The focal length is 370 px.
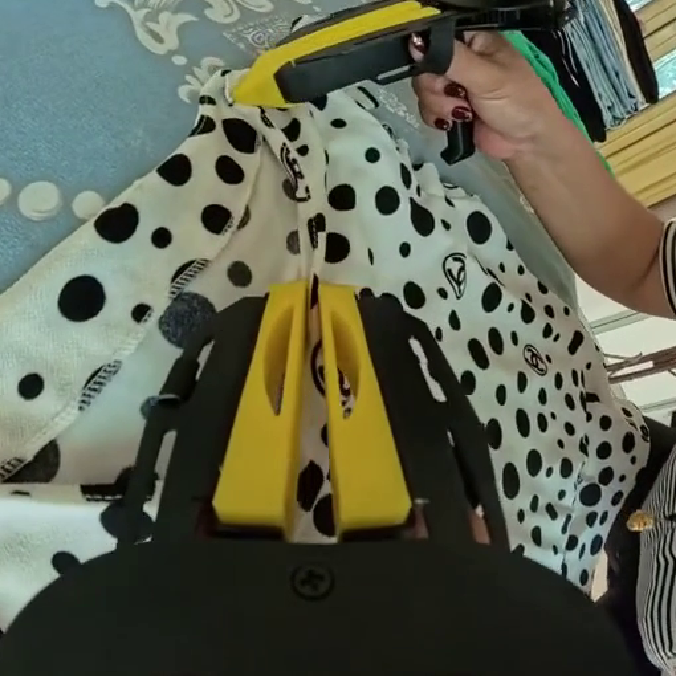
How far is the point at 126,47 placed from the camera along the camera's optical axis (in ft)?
0.549

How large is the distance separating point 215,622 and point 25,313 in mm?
137

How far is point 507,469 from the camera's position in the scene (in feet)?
0.962

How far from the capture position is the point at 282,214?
20.7 centimetres

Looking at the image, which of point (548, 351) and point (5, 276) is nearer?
point (5, 276)

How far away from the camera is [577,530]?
368 mm

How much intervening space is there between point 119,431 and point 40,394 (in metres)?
0.036

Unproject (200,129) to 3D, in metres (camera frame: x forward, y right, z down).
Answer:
(0.178, -0.076, -0.116)

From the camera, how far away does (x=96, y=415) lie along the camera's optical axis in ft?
0.424

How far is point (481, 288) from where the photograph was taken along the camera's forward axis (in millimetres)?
310

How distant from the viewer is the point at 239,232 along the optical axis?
0.608 feet

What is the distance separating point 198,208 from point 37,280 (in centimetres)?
8.5

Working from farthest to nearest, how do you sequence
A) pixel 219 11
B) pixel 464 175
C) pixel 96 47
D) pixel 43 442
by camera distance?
pixel 464 175 > pixel 219 11 > pixel 96 47 > pixel 43 442

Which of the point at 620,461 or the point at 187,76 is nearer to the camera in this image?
the point at 187,76

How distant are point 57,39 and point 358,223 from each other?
0.232 metres

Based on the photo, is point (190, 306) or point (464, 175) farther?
point (464, 175)

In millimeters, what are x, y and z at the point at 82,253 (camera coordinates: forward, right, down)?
(133, -109, -34)

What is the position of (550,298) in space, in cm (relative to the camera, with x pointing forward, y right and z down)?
(40.0, 25.3, -4.2)

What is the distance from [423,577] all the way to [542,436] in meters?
0.345

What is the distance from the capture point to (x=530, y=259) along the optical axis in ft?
1.369

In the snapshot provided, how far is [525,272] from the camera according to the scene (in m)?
0.381

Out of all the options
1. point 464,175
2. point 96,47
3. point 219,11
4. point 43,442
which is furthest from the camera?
point 464,175

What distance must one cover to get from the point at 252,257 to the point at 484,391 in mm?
214
